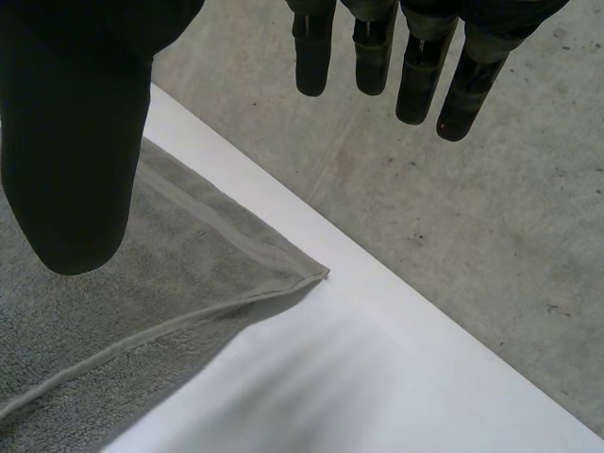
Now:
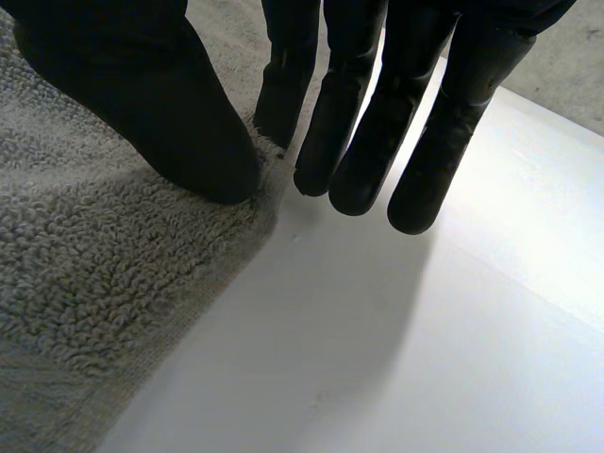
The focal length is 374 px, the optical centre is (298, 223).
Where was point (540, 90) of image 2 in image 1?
[504, 345]
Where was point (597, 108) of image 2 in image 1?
[563, 381]
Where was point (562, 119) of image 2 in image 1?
[525, 385]
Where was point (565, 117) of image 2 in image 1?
[530, 380]
